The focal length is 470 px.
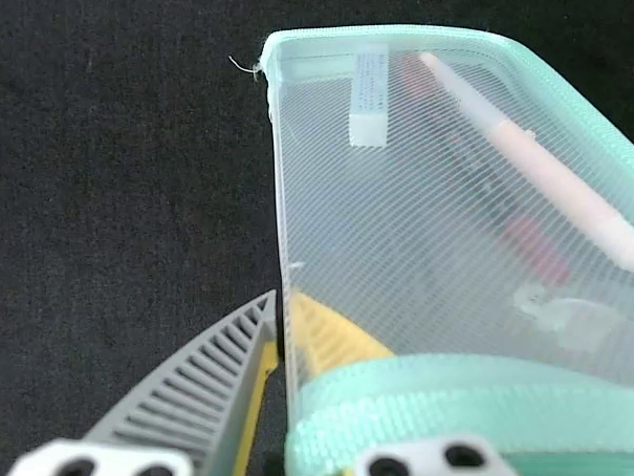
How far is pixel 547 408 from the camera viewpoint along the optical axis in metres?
0.087

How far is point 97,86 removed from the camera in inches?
10.19

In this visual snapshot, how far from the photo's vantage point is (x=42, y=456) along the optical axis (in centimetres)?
7.3

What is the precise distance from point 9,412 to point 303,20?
27.9cm

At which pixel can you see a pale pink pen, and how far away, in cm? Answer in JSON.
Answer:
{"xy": [539, 185], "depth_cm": 18.9}

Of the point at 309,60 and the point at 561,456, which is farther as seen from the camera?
the point at 309,60

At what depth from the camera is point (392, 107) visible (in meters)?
0.224

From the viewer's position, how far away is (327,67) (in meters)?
0.228

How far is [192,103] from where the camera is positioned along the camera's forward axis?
25.8cm

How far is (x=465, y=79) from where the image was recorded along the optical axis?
224 mm

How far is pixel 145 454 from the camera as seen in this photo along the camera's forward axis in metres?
0.075

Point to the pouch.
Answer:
(403, 224)

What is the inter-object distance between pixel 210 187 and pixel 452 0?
163mm

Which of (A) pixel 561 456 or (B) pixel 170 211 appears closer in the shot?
(A) pixel 561 456

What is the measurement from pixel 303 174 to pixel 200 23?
0.378ft

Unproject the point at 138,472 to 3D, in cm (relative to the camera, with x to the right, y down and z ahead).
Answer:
(-2.7, 3.5, 7.2)

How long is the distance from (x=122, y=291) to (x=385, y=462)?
231 mm

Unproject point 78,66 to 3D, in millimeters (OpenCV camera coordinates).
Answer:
(-130, -93, 258)
